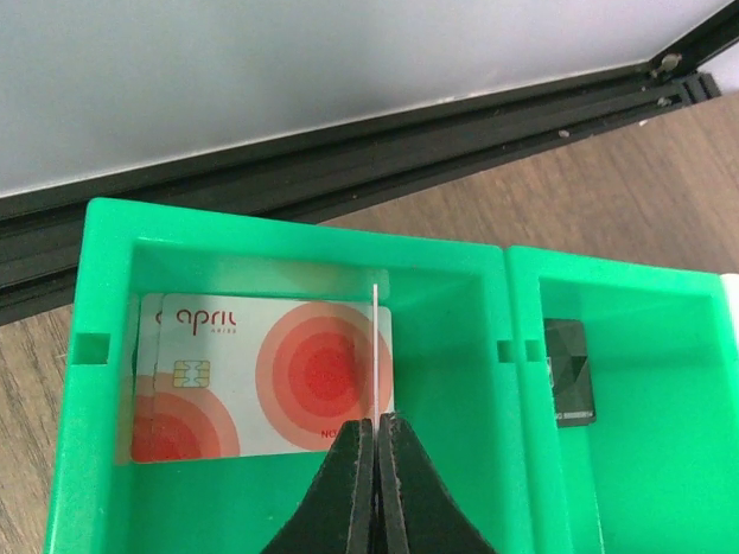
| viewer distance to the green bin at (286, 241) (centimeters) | 12 |
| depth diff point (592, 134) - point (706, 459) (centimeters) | 15 |
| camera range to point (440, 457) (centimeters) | 16 |
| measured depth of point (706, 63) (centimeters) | 45 |
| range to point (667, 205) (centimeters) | 33 |
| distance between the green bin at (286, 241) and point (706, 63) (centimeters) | 53 |
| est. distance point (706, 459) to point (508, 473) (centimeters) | 12 |
